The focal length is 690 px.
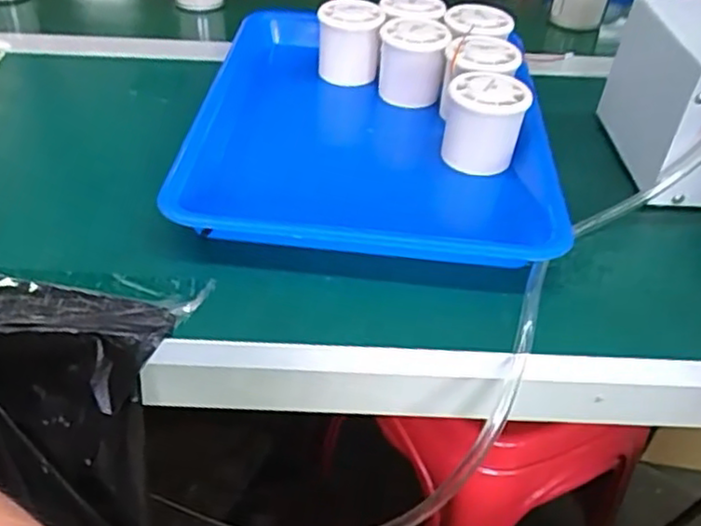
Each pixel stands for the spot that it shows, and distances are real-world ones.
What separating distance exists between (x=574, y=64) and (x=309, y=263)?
41.5 cm

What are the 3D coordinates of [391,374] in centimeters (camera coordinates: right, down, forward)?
(2.3, 6.3, 39.3)

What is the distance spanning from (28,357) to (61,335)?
25 mm

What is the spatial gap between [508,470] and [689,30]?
41.5cm

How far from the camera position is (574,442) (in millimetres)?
693

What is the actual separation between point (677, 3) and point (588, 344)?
12.52 inches

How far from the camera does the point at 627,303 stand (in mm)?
432

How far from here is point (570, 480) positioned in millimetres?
736

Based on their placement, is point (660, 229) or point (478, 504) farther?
point (478, 504)

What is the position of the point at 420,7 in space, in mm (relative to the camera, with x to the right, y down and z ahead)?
(60, -222, 607)

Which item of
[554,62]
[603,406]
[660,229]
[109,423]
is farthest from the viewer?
[554,62]

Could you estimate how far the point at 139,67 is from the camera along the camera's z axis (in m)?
0.62

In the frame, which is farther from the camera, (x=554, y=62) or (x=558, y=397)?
(x=554, y=62)

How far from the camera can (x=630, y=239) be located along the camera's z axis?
0.48m

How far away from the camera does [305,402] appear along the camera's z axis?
409 millimetres

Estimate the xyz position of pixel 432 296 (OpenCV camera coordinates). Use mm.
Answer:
(49, 20, 420)

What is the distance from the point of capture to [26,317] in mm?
376

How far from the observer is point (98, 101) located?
0.61 meters

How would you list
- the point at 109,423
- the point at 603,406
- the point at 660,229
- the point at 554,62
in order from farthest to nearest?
1. the point at 554,62
2. the point at 660,229
3. the point at 603,406
4. the point at 109,423

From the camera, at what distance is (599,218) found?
474 millimetres

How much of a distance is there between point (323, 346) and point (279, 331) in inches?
1.00

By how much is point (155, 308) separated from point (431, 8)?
38.3cm
